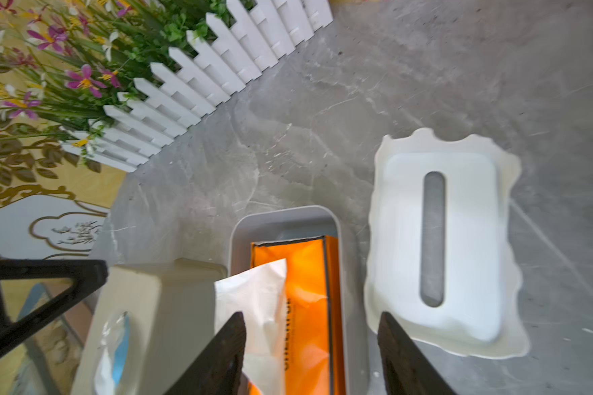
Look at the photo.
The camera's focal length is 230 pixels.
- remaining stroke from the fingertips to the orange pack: 0.050m
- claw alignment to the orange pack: Right: 0.004m, then down: 0.110m
